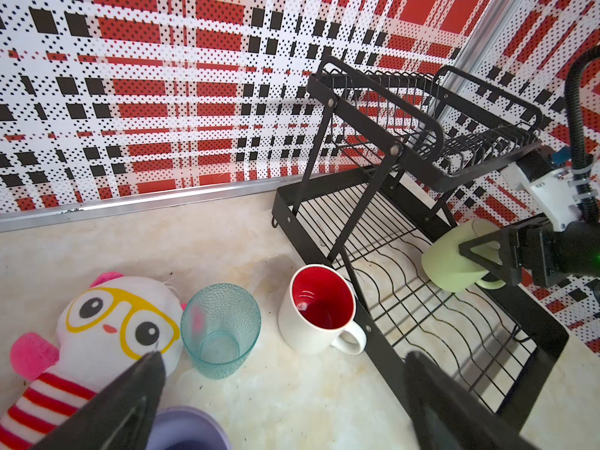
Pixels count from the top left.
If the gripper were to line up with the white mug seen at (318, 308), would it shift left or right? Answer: Right
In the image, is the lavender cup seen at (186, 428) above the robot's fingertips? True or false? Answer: False
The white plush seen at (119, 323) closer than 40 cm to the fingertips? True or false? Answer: True
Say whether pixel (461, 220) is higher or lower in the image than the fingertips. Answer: Higher
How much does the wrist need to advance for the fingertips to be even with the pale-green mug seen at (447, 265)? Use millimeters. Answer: 268 mm
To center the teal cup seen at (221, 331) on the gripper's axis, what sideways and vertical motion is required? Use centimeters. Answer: Left 7.8 cm, down 18.0 cm
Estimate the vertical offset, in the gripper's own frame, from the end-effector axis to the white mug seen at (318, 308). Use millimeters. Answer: Down 186 mm
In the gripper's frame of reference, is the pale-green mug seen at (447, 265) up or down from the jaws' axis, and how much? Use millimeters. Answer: Down 150 mm
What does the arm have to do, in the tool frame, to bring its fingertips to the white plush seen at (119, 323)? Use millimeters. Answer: Left 154 mm, down 100 mm, forward 112 mm
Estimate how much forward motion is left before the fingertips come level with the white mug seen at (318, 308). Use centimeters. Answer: 21.7 cm
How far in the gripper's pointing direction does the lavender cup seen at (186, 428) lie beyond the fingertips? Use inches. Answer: 1.8 in
